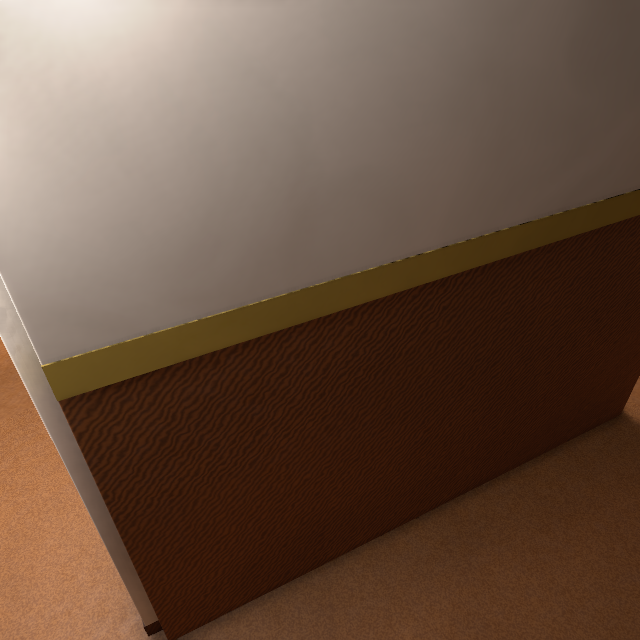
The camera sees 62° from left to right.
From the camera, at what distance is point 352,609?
177.3cm

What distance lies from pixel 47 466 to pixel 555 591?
2.048m

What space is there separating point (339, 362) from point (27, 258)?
74.1 centimetres

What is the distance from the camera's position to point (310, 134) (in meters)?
0.958

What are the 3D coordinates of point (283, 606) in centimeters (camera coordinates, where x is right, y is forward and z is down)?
(-12.3, 178.5, 96.9)

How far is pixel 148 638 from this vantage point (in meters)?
1.714

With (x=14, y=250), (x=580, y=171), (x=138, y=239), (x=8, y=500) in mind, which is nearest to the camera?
(x=14, y=250)

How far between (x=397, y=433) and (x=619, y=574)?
994mm

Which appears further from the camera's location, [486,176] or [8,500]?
[8,500]

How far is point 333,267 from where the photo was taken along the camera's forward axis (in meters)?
1.155

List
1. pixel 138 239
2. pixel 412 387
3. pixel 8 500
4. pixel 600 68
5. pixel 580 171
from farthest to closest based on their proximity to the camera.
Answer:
pixel 8 500 > pixel 412 387 > pixel 580 171 > pixel 600 68 > pixel 138 239

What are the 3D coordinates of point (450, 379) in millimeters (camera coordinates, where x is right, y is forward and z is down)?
(399, 1612, 182)

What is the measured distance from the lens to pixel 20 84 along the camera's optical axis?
721mm

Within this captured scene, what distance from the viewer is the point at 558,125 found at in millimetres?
1233

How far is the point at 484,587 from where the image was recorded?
1.823m

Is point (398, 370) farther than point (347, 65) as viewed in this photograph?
Yes

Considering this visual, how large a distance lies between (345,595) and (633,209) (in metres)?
1.543

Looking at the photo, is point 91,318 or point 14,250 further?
point 91,318

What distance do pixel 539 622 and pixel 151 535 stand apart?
1287mm

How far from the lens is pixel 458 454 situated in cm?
190.6

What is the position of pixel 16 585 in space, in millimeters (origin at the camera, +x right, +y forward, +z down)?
(-1069, 1858, 935)

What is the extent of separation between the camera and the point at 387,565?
74.44 inches

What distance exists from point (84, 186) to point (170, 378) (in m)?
0.443
